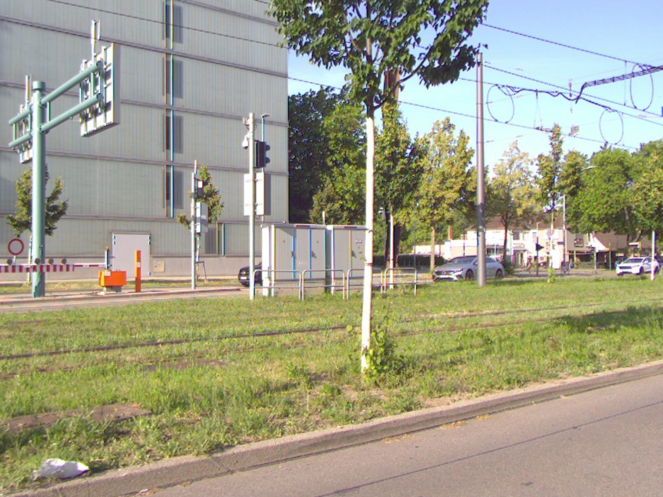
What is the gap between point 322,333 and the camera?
11052mm

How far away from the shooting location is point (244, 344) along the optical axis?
30.0 ft

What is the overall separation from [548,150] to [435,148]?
18.9 metres

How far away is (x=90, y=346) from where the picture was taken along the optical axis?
340 inches

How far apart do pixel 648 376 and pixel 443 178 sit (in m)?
45.0

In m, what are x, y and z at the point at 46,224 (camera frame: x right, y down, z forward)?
(-14.56, -1.17, 29.92)

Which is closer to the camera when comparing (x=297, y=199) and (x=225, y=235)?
(x=225, y=235)

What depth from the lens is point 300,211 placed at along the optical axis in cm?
5026

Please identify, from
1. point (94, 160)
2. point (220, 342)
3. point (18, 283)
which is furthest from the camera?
point (94, 160)

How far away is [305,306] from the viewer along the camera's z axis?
16.0 meters

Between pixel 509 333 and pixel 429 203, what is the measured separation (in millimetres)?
38397

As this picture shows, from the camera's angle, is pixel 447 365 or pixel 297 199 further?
pixel 297 199

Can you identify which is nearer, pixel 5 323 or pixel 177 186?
pixel 5 323

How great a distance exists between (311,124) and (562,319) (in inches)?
1571

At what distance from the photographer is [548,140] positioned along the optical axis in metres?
29.9

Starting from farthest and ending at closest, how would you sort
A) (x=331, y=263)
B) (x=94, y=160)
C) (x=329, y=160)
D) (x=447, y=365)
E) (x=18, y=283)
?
(x=329, y=160) → (x=94, y=160) → (x=18, y=283) → (x=331, y=263) → (x=447, y=365)

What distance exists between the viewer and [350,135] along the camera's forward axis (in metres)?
54.5

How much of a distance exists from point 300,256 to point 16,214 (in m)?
16.5

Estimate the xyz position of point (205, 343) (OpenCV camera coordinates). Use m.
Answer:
(-1.92, 1.38, 9.22)

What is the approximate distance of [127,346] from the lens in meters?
8.79

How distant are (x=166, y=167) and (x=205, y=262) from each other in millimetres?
6820

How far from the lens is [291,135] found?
166ft

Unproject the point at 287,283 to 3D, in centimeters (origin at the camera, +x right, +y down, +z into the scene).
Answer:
(-142, 106, 1952)
